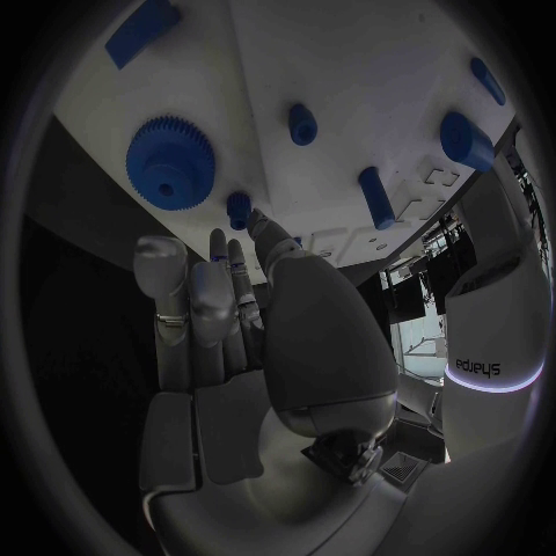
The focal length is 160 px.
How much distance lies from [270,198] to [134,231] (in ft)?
0.51

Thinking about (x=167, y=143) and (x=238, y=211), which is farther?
(x=238, y=211)

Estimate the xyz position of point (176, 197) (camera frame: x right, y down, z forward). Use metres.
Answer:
(-0.063, -0.042, 0.086)

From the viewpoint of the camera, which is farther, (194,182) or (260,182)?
(260,182)

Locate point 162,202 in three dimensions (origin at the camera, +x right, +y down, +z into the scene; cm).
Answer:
(-7.5, -4.1, 8.6)

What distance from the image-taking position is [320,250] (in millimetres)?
231

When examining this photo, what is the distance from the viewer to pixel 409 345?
2.17 meters

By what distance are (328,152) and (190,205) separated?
10.0cm

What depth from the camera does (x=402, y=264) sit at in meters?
1.28

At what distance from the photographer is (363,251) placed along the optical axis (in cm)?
26.5

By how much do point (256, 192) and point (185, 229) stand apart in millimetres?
84

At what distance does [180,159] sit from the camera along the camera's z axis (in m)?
0.07

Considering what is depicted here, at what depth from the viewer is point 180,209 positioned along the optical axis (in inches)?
3.87

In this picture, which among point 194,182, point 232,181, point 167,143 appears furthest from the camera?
point 232,181

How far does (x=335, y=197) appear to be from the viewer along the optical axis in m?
0.12

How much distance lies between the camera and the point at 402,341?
2.31 meters

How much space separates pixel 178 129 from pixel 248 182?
0.207 feet

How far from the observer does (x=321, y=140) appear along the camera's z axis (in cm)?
7.6

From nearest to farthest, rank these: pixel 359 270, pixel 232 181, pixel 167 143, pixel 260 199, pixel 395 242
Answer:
pixel 167 143, pixel 232 181, pixel 260 199, pixel 395 242, pixel 359 270

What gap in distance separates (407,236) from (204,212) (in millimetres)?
333

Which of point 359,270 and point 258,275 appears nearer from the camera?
point 258,275

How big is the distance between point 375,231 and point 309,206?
0.14 metres

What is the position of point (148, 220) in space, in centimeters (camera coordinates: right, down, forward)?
(-12.7, -4.6, 12.5)
